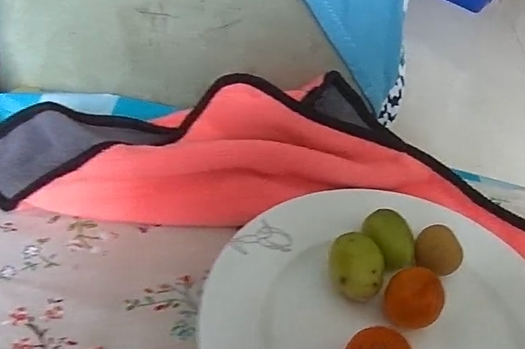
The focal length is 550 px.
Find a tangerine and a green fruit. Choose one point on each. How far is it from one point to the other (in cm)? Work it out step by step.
Tangerine: pixel (414, 297), depth: about 26.1 cm
Green fruit: pixel (357, 260), depth: about 27.2 cm
Gap across the image: about 3.3 cm
Depth gap = 27.2 - 26.1 = 1.1 cm
Total distance = sqrt(gap across the image^2 + depth gap^2) = sqrt(3.3^2 + 1.1^2) = 3.5 cm
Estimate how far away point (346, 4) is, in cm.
32.8
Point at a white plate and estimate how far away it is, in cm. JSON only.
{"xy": [275, 323], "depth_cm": 26.5}
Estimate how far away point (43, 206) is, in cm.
29.7
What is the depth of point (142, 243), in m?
0.301
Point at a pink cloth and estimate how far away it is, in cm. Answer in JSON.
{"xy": [246, 154], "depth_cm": 31.2}
